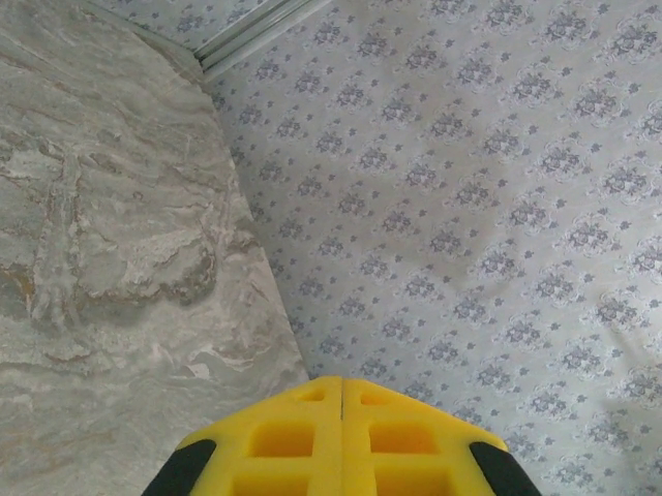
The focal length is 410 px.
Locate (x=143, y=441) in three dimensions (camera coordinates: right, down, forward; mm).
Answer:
(-192, 201, 416)

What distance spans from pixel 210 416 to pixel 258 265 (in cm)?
26.6

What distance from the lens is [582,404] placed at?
588 millimetres

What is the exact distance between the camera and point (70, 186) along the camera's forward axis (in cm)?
43.5

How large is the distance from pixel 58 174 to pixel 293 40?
46.7 cm

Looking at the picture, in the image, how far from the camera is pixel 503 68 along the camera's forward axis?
0.593 metres

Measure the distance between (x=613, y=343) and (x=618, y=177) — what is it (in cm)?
23.4

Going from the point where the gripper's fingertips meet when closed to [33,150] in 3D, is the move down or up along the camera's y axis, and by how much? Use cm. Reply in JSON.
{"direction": "up", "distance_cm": 13.4}

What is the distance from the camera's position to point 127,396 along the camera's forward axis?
1.366 ft

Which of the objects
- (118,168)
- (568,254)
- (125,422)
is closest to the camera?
(125,422)

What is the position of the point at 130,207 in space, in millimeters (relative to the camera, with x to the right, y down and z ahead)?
(-244, -50, 497)

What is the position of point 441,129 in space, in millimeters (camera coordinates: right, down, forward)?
(175, -185, 631)

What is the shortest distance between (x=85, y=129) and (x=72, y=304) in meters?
0.212

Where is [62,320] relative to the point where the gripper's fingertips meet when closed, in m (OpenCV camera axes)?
(-0.256, 0.035, 0.290)

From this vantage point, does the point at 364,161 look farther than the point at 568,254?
Yes

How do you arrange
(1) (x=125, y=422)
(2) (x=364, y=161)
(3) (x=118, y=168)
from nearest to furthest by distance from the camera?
(1) (x=125, y=422), (3) (x=118, y=168), (2) (x=364, y=161)

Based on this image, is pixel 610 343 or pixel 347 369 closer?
pixel 610 343

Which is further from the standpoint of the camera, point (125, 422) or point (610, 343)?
point (610, 343)

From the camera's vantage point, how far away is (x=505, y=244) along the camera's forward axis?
0.611 metres

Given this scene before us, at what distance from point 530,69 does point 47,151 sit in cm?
62.9

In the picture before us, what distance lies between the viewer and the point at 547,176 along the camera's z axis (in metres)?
0.584

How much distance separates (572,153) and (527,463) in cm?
47.2

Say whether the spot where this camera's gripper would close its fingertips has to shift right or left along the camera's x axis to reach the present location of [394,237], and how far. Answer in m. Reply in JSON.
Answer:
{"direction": "right", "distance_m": 0.107}

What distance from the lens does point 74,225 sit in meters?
0.426

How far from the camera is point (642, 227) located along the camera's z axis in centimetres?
54.8

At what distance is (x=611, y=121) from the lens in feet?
1.809

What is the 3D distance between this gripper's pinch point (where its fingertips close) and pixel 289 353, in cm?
62.6
